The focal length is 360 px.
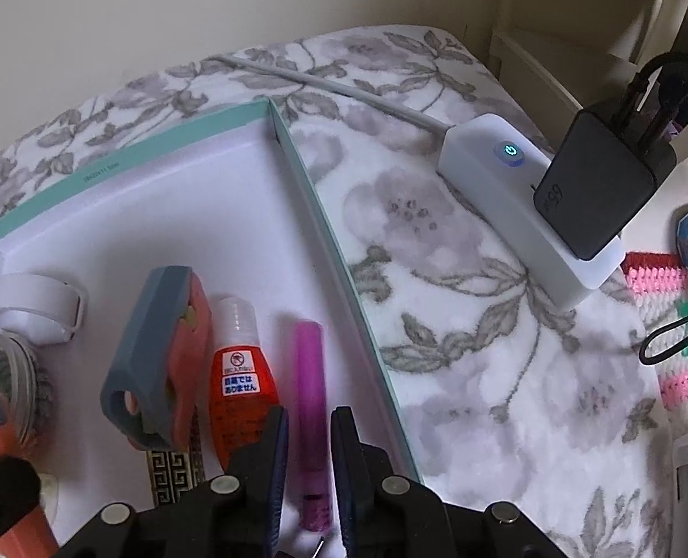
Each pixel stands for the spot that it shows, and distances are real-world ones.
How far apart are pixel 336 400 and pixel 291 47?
30.2 centimetres

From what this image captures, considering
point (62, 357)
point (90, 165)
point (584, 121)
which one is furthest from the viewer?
point (90, 165)

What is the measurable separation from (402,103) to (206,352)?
212 millimetres

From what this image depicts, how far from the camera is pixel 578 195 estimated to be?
5.05 inches

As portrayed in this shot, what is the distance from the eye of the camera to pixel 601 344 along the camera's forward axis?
0.16m

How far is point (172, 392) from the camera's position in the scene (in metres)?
0.10

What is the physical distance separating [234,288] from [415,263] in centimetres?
8.9

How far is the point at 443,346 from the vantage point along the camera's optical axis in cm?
15.8

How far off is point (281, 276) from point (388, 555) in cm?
13.1

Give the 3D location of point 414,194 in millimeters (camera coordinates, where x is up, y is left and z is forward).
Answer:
(48, -40, 197)

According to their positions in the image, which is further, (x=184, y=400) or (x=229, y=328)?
(x=229, y=328)

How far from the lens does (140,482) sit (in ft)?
0.40

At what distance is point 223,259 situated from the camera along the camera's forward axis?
17.4cm

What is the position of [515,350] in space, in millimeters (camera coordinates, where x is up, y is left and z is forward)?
(-32, -83, 157)

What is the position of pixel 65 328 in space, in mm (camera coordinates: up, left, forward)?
(-21, 141, 142)

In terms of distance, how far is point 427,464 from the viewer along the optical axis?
0.438ft

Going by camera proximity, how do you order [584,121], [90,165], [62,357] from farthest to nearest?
[90,165], [62,357], [584,121]

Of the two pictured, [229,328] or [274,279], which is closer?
[229,328]

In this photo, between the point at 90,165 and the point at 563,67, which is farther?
the point at 563,67

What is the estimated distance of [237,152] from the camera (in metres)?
0.21

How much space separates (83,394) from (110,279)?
6.5 centimetres

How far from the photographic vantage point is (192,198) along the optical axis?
19.3 centimetres

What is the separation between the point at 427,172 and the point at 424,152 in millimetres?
18
